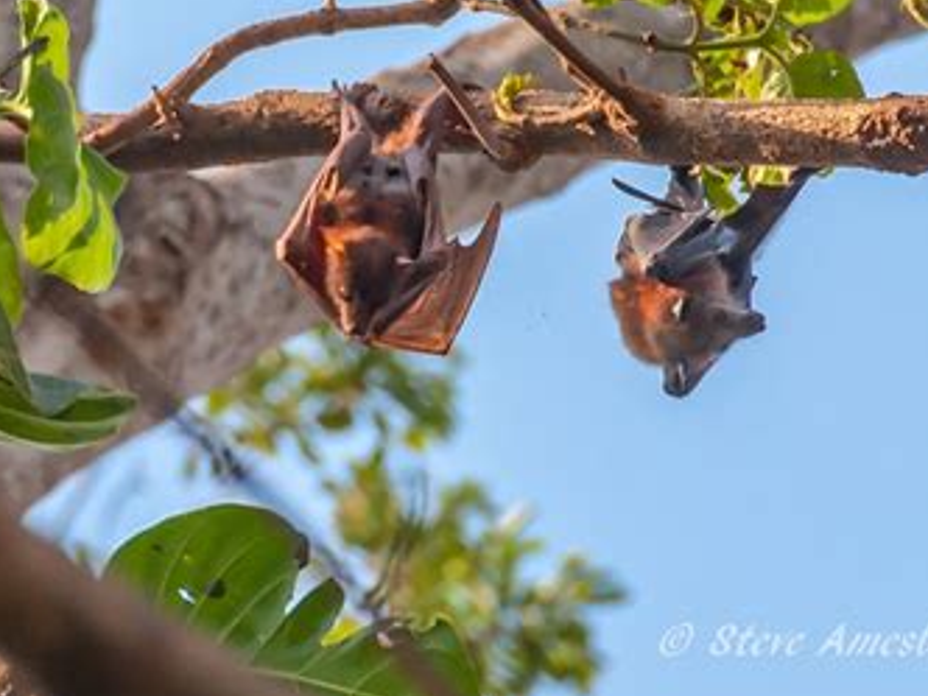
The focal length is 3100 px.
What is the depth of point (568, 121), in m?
2.111
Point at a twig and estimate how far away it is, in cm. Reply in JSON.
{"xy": [356, 18], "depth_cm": 225.3}
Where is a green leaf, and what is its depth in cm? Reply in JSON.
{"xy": [62, 166], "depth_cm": 201.1}
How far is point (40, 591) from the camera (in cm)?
113.9
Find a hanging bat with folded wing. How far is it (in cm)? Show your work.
Location: (387, 233)
Opposite edges: (367, 88), (401, 348)
Apparent span = sqrt((401 - 367)^2 + (348 - 88)^2) = 262 px
True span ≈ 18.3 cm
Distance from the camera = focal length * true span / apparent span = 3100 * 18.3 / 262 = 216.5 cm
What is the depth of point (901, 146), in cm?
200.4
